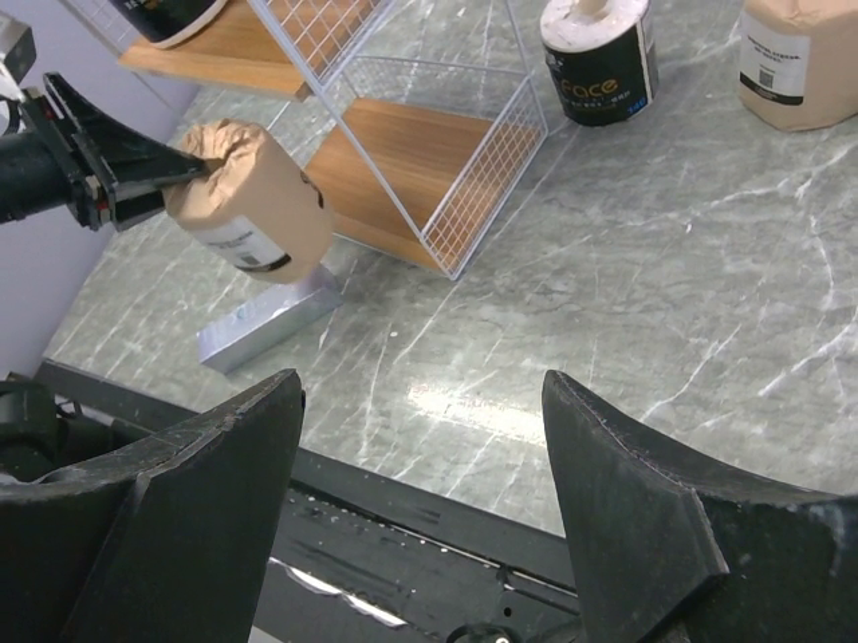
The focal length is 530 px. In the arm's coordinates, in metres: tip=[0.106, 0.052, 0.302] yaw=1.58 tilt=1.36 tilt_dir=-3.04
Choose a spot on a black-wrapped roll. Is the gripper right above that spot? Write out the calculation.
Black-wrapped roll: pixel (165, 23)
Spot straight below the gripper: (597, 508)
Gap right in the image ≈ -0.256 m
Gap up in the image ≈ 0.355 m
Image right, in the arm's axes = (cos(yaw), sin(yaw)) = (cos(1.58), sin(1.58)) = (-0.009, 1.000)
Image up, in the arm's axes = (-sin(yaw), cos(yaw)) = (-1.000, -0.009)
Move = gap right × image right + gap up × image up = -0.256 × (-0.009, 1.000) + 0.355 × (-1.000, -0.009) = (-0.353, -0.259) m
New position = tip + move = (0.106, 0.052) + (-0.353, -0.259) = (-0.247, -0.207) m
Length of the move = √((-0.353)² + (-0.259)²) = 0.438 m
Lined up (within 0.02 m)? 0.438 ≥ 0.02, so no
